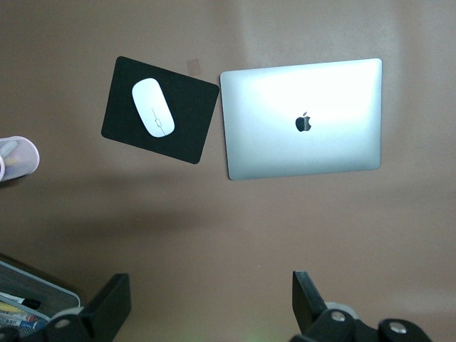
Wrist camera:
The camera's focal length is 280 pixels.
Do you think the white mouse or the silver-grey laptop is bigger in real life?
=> The silver-grey laptop
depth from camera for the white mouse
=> 20.4 inches
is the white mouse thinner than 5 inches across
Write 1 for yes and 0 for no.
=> 1
